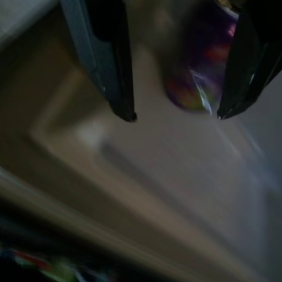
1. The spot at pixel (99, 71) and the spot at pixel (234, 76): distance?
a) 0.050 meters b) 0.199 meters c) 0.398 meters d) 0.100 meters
a
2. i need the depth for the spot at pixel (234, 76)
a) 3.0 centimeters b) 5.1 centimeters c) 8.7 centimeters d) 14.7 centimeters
c
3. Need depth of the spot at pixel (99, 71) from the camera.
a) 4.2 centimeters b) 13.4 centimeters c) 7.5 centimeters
c
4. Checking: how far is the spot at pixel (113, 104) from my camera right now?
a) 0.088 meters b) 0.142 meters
a
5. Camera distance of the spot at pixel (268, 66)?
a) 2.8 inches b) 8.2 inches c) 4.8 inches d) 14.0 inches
a
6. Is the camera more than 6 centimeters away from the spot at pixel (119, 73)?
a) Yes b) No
a
